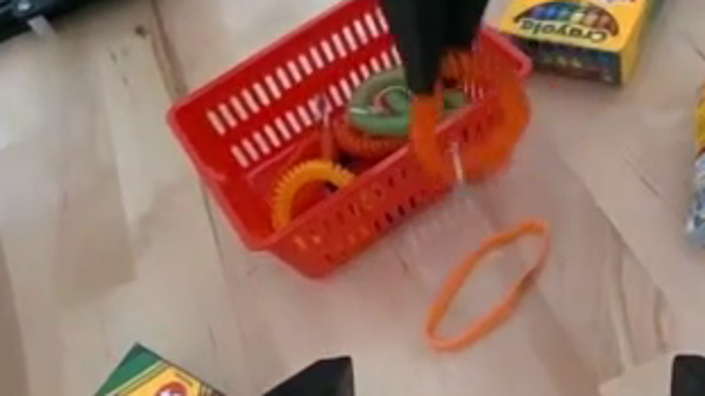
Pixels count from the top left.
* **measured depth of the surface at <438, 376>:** 318 millimetres
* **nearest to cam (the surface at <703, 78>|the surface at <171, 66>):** the surface at <703, 78>
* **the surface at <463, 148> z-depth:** 353 millimetres
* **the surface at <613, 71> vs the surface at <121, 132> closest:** the surface at <613, 71>
